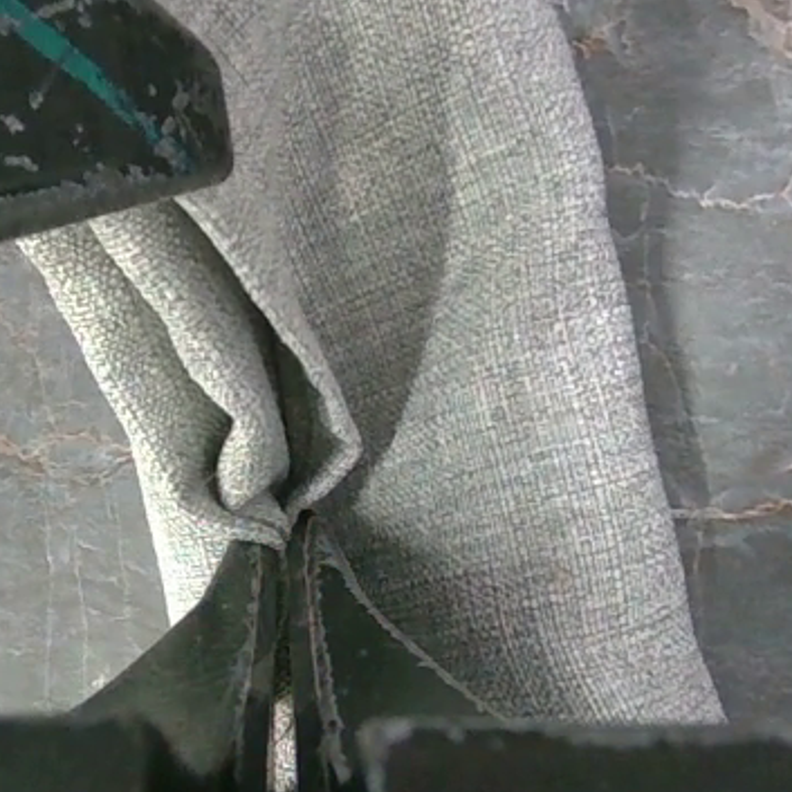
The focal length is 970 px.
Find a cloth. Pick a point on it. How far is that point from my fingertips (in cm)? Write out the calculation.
Where the fingertips would meet: at (287, 543), depth ≈ 15.0 cm
Cloth: at (353, 328), depth ≈ 14.3 cm
Ahead = object depth - fingertip depth = 14.3 - 15.0 = -0.7 cm
Right of the fingertips ≈ 1.0 cm
Down from the fingertips ≈ -3.2 cm
Straight-line distance = sqrt(ahead^2 + right^2 + down^2) = sqrt((-0.7)^2 + 1.0^2 + (-3.2)^2) = 3.4 cm
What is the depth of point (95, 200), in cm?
8.6
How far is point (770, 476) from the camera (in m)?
0.129
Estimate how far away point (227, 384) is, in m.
0.133
